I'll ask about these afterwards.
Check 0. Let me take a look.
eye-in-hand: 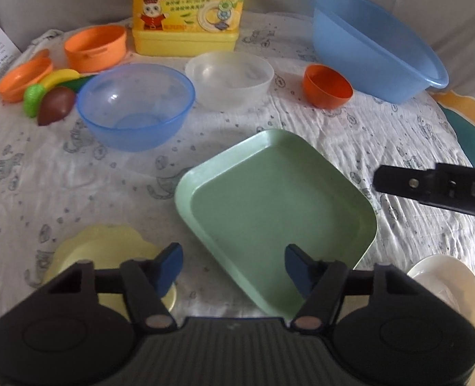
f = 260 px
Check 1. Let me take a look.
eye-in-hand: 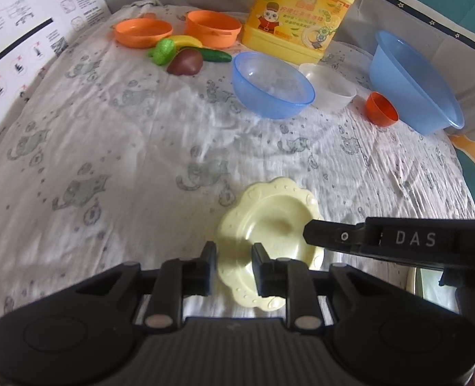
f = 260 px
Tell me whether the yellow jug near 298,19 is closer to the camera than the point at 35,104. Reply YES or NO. NO
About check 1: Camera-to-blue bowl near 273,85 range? 31.2 cm
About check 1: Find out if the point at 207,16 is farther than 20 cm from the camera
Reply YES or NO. YES
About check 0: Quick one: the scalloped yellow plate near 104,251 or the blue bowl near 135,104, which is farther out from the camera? The blue bowl
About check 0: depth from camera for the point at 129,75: 21.3 cm
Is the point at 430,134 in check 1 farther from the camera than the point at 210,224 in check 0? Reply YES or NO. YES
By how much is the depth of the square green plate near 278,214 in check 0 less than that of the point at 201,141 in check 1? 4.1 cm
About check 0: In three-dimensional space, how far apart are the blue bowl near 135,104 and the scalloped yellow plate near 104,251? 14.7 cm
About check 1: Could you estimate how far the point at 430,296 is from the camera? 22.4 cm
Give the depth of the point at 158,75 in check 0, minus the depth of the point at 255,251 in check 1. 8.9 cm
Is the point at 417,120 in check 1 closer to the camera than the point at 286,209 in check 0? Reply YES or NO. NO
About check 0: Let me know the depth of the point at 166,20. 25.6 cm
